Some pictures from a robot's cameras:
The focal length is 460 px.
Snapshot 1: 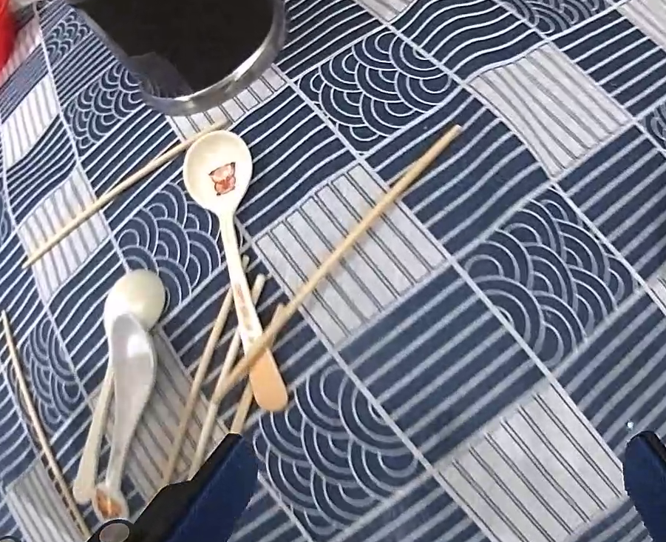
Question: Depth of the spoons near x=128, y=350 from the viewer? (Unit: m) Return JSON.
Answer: {"value_m": 0.23}

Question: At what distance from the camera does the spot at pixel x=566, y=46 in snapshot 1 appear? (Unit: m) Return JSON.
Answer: {"value_m": 0.24}

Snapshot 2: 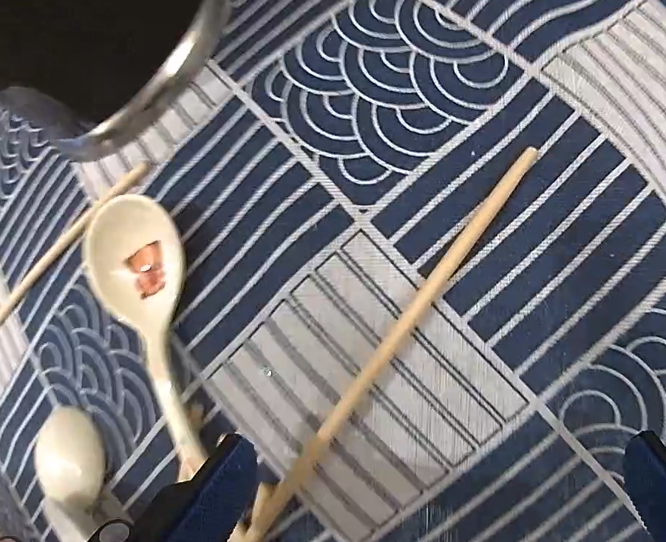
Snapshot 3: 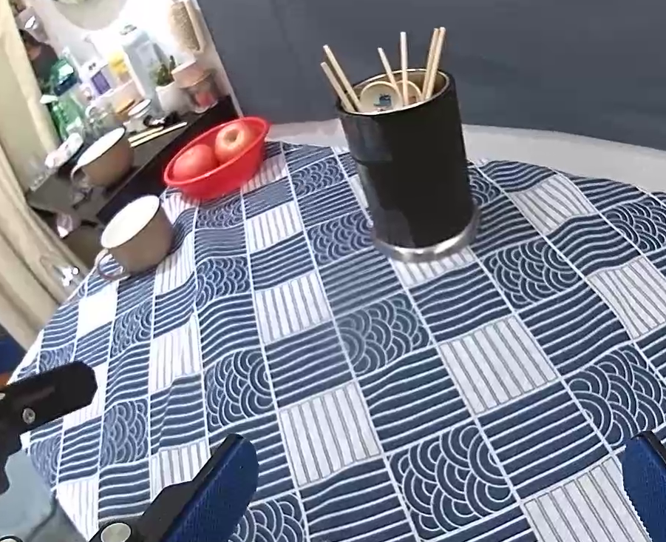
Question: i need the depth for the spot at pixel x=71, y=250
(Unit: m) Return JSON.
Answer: {"value_m": 1.09}

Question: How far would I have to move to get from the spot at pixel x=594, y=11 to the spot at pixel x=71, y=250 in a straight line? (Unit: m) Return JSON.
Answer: {"value_m": 1.23}

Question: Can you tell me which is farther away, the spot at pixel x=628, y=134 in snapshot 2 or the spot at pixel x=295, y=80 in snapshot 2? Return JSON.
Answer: {"value": "spot at pixel x=295, y=80 in snapshot 2"}

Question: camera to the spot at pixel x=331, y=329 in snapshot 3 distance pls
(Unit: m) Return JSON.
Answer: {"value_m": 0.42}

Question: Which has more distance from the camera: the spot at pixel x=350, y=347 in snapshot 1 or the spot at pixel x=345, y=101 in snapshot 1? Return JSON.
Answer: {"value": "spot at pixel x=345, y=101 in snapshot 1"}

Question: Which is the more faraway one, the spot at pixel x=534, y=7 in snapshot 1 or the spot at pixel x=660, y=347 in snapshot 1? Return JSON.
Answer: {"value": "spot at pixel x=534, y=7 in snapshot 1"}

